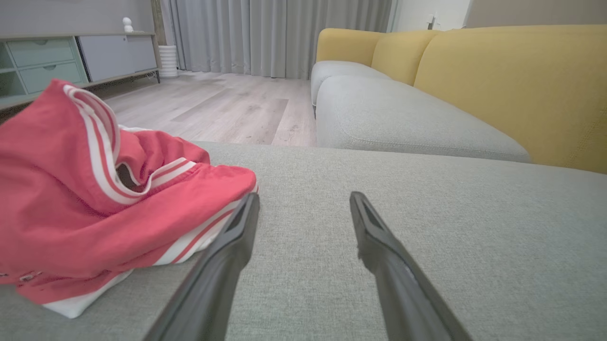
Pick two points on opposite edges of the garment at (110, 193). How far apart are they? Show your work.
Physical span: about 15.7 cm
Edges: (54, 310), (141, 130)
Span in pixels = sqrt((141 - 54)^2 + (310 - 130)^2) = 200 px
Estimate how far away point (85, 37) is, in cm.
154.1
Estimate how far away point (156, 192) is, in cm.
19.8
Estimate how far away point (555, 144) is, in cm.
60.1
